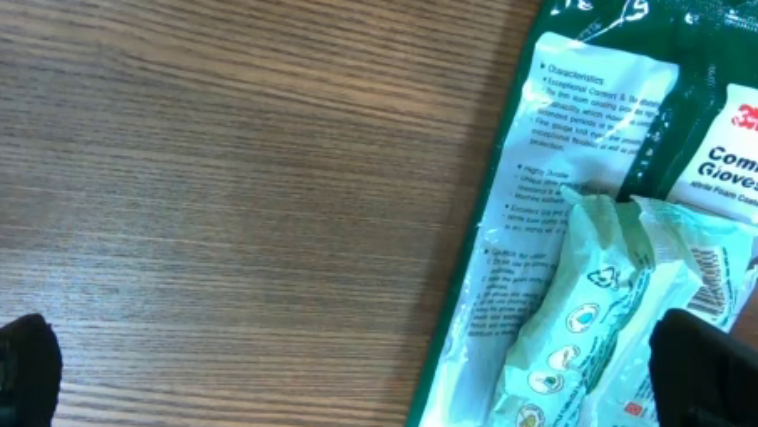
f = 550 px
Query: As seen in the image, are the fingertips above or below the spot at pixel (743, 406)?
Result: above
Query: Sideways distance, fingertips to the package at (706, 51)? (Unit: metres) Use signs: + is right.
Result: 0.116
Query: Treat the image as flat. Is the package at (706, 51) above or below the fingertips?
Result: above
